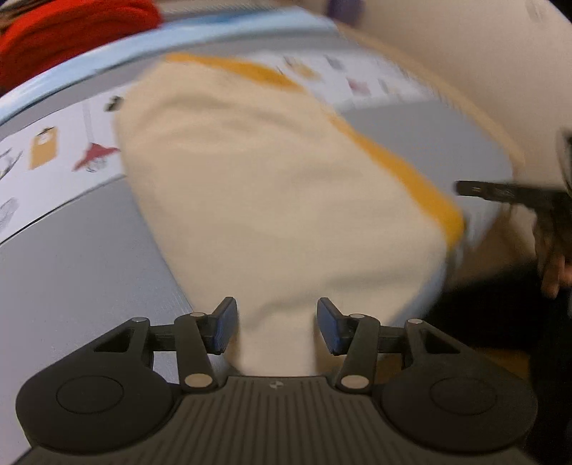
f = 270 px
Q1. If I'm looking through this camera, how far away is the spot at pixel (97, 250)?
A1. The range from the camera to the spot at pixel (97, 250) is 24.7 cm.

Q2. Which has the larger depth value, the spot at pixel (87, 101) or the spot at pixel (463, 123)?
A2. Comparing the spot at pixel (463, 123) and the spot at pixel (87, 101), the more distant object is the spot at pixel (463, 123).

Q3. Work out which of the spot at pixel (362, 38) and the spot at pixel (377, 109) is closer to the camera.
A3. Between the spot at pixel (377, 109) and the spot at pixel (362, 38), the nearer to the camera turns out to be the spot at pixel (377, 109).

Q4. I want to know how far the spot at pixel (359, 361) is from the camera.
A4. From the viewpoint of this photo, the spot at pixel (359, 361) is 7.0 cm away.

